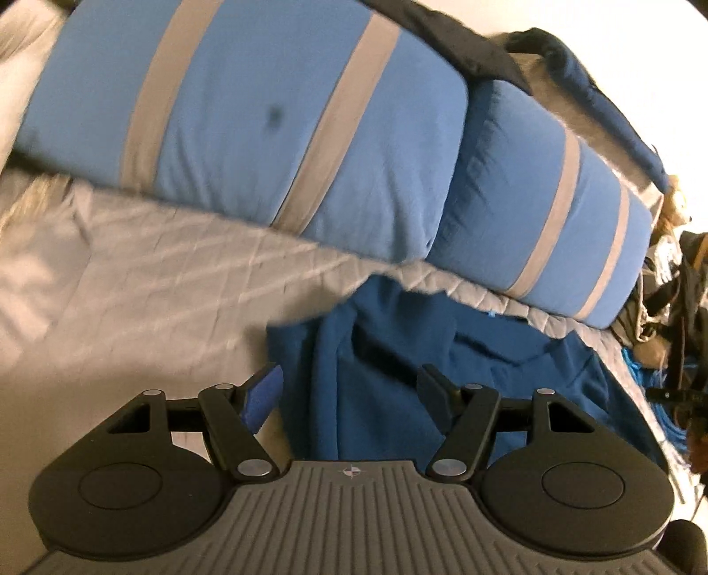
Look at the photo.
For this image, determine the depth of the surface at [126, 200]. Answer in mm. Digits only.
308
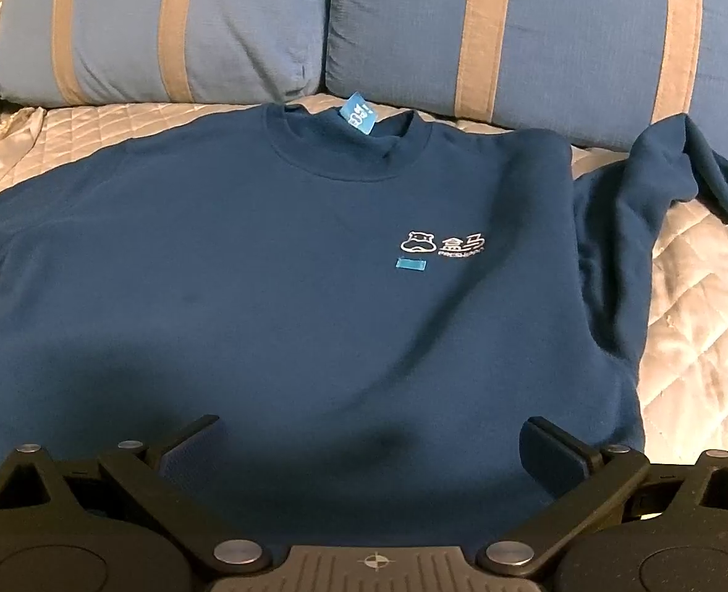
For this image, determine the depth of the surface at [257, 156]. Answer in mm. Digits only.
412
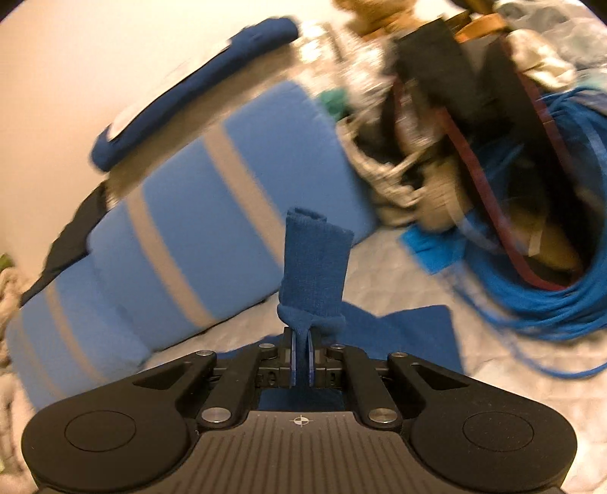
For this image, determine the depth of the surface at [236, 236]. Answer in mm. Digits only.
502
